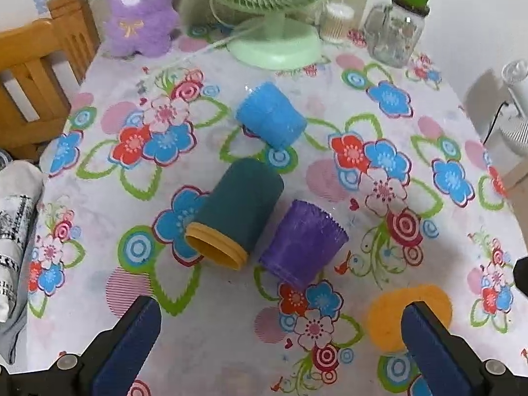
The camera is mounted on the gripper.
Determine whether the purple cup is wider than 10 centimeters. No
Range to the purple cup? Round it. About 28 centimeters
